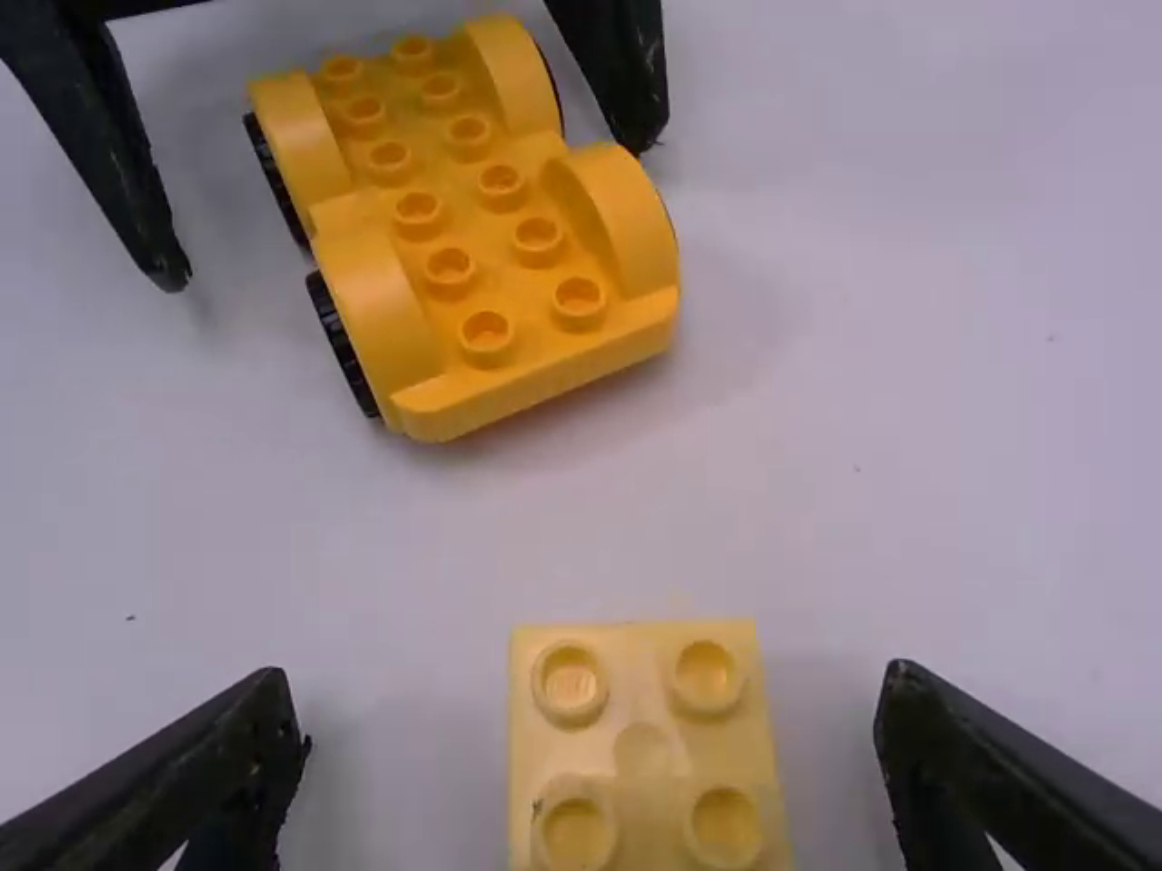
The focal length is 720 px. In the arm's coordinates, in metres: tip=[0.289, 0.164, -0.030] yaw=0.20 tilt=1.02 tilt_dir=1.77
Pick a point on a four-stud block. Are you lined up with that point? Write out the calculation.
Four-stud block: pixel (650, 764)
Going straight down, the gripper lands at: (588, 704)
Gap right in the image ≈ 0.007 m
Gap up in the image ≈ -0.009 m
Image right, in the arm's axes = (cos(yaw), sin(yaw)) = (cos(0.20), sin(0.20)) = (0.980, 0.199)
Image up, in the arm's axes = (-sin(yaw), cos(yaw)) = (-0.199, 0.980)
Move = gap right * image right + gap up * image up = 0.007 * (0.980, 0.199) + (-0.009) * (-0.199, 0.980) = (0.009, -0.007) m
Goal = tip + move = (0.289, 0.164) + (0.009, -0.007) = (0.298, 0.157) m
Length of the move = sqrt(0.009^2 + (-0.007)^2) = 0.011 m
Lined up (within 0.02 m)? 0.011 < 0.02, so yes
